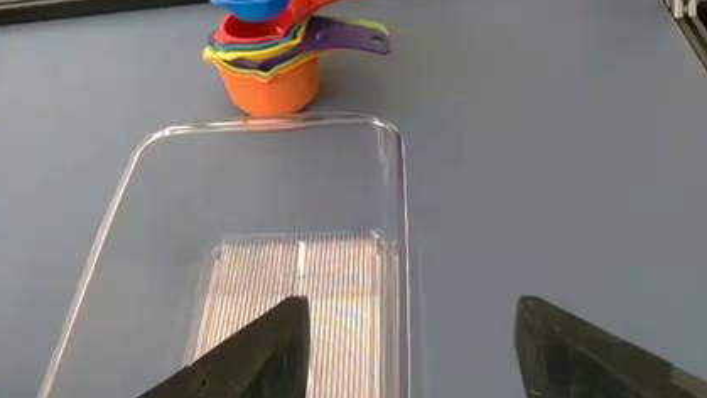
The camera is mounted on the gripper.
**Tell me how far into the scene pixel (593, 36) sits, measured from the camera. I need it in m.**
0.489 m

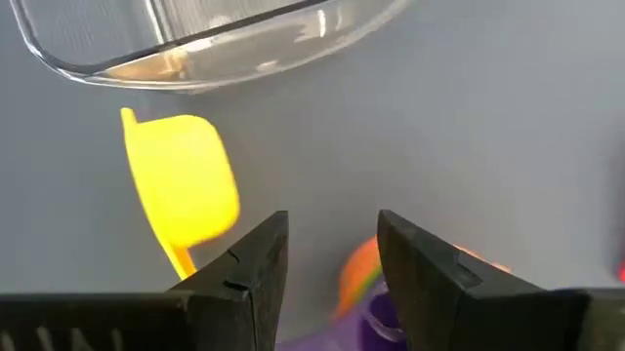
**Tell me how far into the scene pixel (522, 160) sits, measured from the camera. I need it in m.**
0.229 m

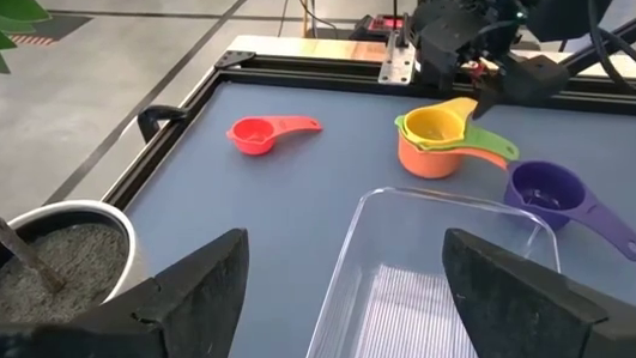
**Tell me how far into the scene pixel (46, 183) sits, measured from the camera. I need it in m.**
1.783 m

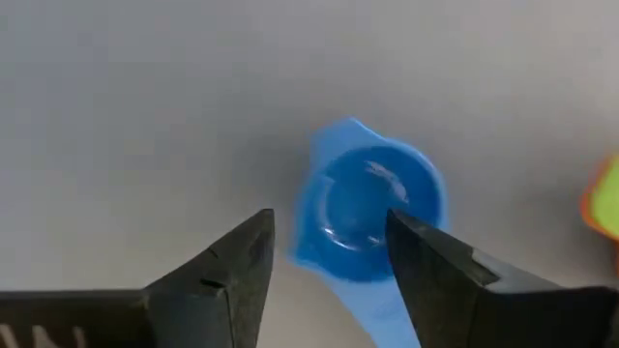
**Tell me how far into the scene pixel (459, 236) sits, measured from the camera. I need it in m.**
0.149 m

